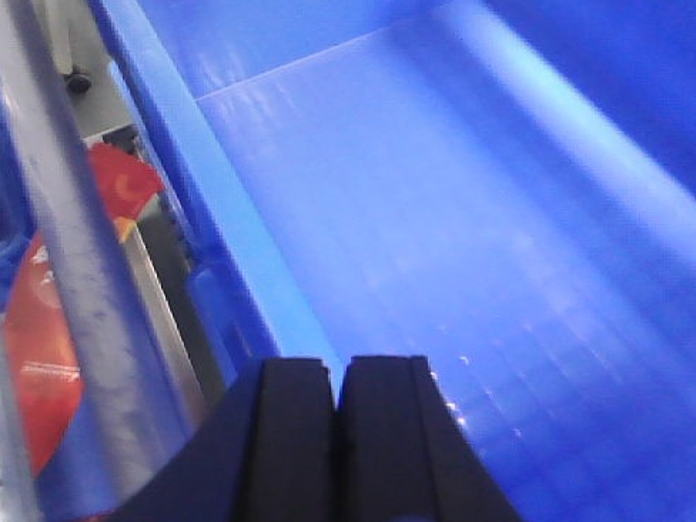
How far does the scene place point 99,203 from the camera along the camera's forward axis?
42.3 centimetres

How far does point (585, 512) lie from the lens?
1.155 feet

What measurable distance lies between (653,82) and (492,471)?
0.923 ft

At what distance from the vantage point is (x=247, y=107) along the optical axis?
507mm

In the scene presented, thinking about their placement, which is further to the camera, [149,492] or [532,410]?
[532,410]

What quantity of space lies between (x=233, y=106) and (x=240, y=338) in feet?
0.92

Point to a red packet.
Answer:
[42,348]

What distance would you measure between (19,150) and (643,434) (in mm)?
396

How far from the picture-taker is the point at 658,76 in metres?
0.47

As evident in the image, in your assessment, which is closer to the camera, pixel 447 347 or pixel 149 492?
pixel 149 492

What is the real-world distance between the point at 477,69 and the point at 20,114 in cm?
33.0

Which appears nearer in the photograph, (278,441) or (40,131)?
(278,441)

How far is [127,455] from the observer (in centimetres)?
33.1

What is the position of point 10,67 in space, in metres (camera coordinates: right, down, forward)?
(-0.236, -0.135, 0.479)

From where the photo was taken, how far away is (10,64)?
0.48 meters

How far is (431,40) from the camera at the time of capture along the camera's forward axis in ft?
1.82

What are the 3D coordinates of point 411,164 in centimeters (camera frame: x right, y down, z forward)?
(4.4, -6.6, 48.1)

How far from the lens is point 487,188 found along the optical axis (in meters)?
0.47
